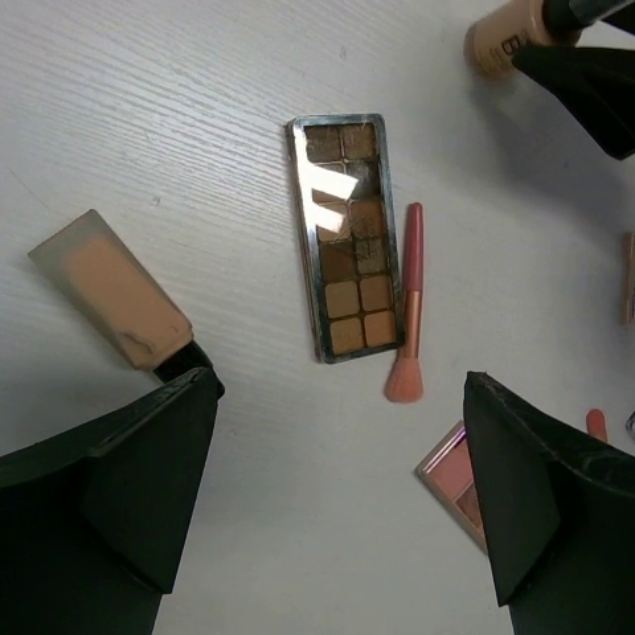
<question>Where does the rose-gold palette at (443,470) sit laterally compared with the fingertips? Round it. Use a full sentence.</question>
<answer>For the fingers to line up with the rose-gold palette at (443,470), the hand should shift 6 cm to the right.</answer>
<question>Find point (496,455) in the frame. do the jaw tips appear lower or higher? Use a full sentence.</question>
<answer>In the frame, the jaw tips appear higher than point (496,455).</answer>
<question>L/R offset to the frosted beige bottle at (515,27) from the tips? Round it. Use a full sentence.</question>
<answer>In the left-right direction, the frosted beige bottle at (515,27) is displaced from the claw by 9 cm to the right.</answer>
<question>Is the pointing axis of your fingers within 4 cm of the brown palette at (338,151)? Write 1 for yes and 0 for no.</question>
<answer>1</answer>
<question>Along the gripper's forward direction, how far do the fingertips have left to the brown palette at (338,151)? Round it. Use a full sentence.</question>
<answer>The forward distance from the fingertips along the tool axis to the brown palette at (338,151) is 16 cm.</answer>
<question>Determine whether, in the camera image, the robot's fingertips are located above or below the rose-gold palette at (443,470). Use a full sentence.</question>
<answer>In the camera image, the robot's fingertips are above the rose-gold palette at (443,470).</answer>
